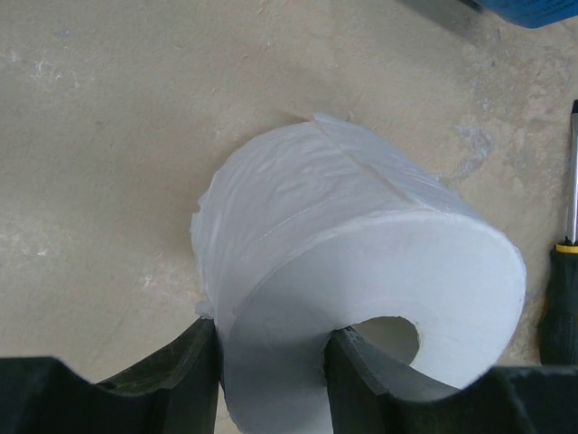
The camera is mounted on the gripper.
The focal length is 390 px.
1. A gripper sweeps horizontally across the image from the right edge to the left edge. Which does it pass first, the white roll at (340, 243) or the yellow-black screwdriver at (563, 329)? Answer in JSON.
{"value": "the yellow-black screwdriver"}
2. Using only one horizontal arrow key, which one, left or right, walks a crosshair from the yellow-black screwdriver at (563, 329) onto the white roll at (340, 243)? Answer in JSON.
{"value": "left"}
3. If an editor dragged the two together until they overlapped, respecting occlusion by depth, which of the yellow-black screwdriver at (563, 329) or the white roll at (340, 243) would get covered? Answer in JSON.
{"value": "the yellow-black screwdriver"}
